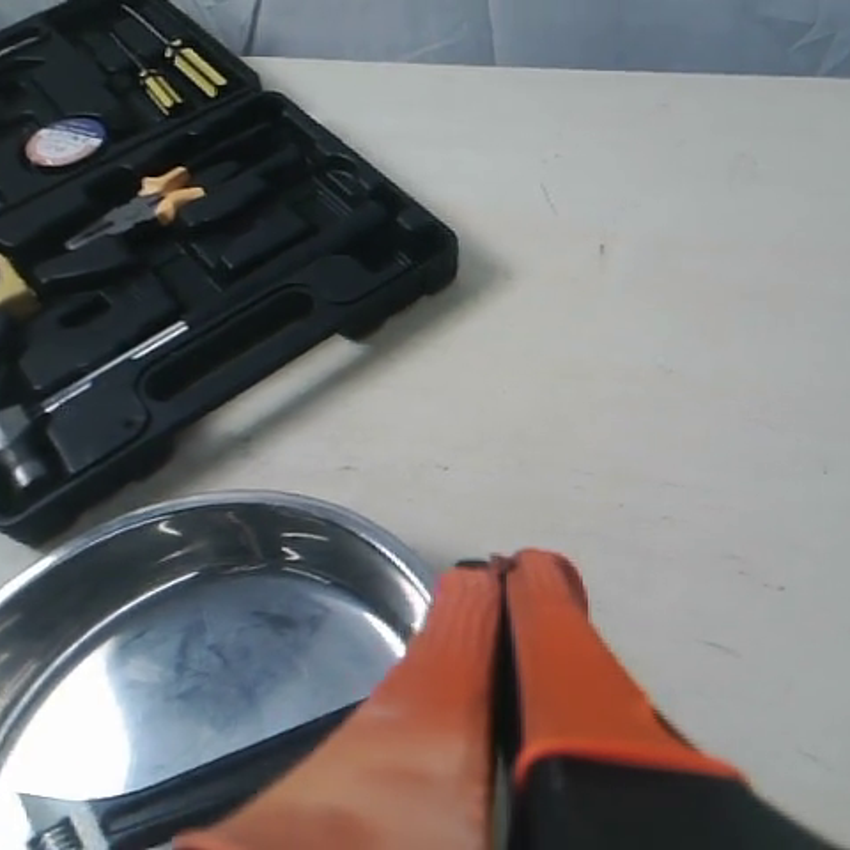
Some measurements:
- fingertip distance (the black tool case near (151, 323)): 40 cm.
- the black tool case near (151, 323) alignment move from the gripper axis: Left: 18 cm, down: 6 cm.
